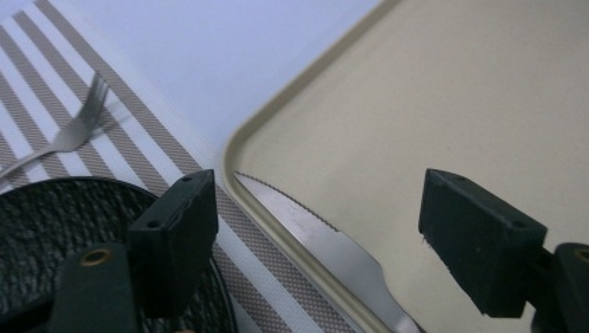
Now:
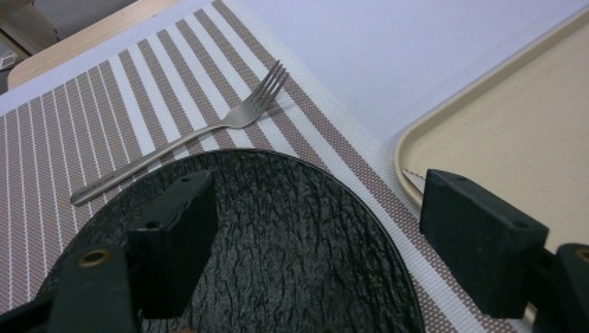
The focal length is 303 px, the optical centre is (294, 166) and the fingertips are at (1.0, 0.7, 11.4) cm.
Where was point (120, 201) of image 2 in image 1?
out of view
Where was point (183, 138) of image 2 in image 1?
[4, 171]
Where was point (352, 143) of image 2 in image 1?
[189, 151]
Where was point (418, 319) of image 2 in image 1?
[232, 326]
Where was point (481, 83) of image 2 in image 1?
[305, 72]
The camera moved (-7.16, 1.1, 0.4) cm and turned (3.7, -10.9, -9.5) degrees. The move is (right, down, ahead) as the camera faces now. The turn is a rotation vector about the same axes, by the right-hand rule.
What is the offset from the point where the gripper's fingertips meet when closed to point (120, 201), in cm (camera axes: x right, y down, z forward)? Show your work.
Same point in image 1: out of view, so can't triangulate
Depth ≈ 20.2 cm
Right of the camera = (x - centre x) · depth / focal length = (120 - 294) · 20.2 / 303 = -11.6 cm
Down from the camera = (y - centre y) · depth / focal length = (201 - 166) · 20.2 / 303 = 2.3 cm
Offset = (right, down, depth) - fingertips = (-11.6, 2.3, 20.2) - (1.0, 0.7, 11.4) = (-12.6, 1.6, 8.8) cm
Between the fingers? no
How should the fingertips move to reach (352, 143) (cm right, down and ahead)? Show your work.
Same point in image 1: (189, 151)
Lens distortion: small
With the camera's turn undone = (189, 151) rotated by (-3.7, 10.9, 9.5) degrees = (252, 159)
Parallax in x = 252 - 352 = -100 px
Pixels from centre = 252 - 294 = -42 px
Depth = (focal length · move right - pixels from centre · move ahead) / parallax = (303 · (-7.16) - (-42) · 0.4) / (-100) = (-2169.48 - (-16.8)) / (-100) = -2152.68 / (-100) = 21.5 cm
Right of the camera = (x - centre x) · depth / focal length = (352 - 294) · 21.5 / 303 = 4.1 cm
Down from the camera = (y - centre y) · depth / focal length = (143 - 166) · 21.5 / 303 = -1.6 cm
Offset = (right, down, depth) - fingertips = (4.1, -1.6, 21.5) - (1.0, 0.7, 11.4) = (3.1, -2.3, 10.1) cm
Between the fingers? no
